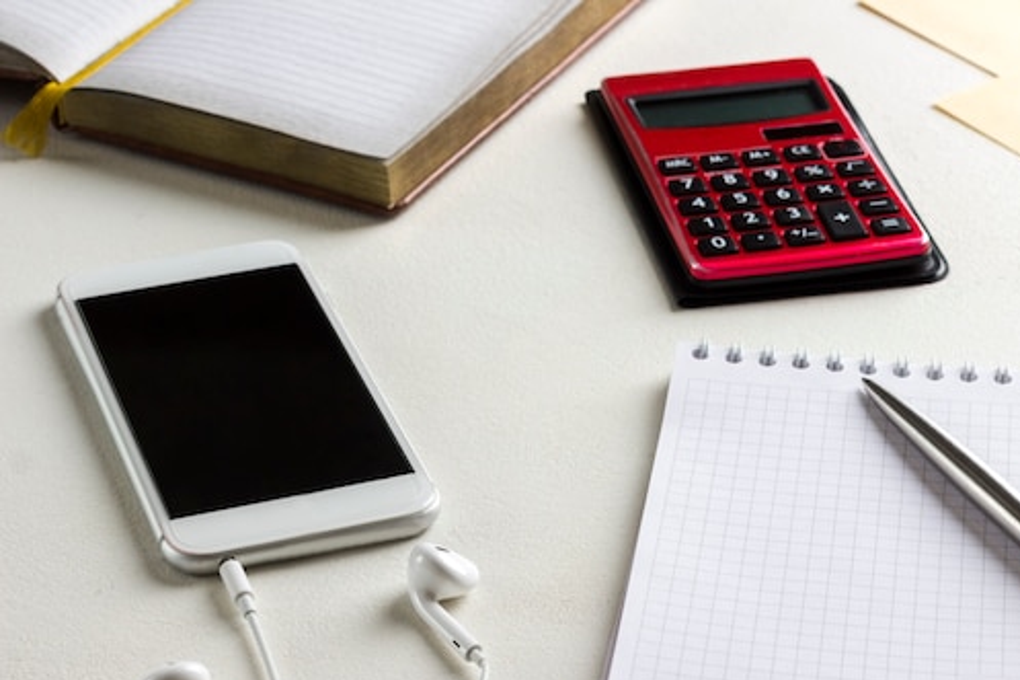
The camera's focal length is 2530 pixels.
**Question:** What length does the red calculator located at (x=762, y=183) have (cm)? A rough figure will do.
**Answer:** 11

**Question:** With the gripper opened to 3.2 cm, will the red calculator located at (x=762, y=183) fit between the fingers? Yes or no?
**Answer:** no

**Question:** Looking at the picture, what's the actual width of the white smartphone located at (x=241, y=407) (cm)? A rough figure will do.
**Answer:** 7

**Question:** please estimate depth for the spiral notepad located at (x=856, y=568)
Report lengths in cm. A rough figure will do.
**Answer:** 61

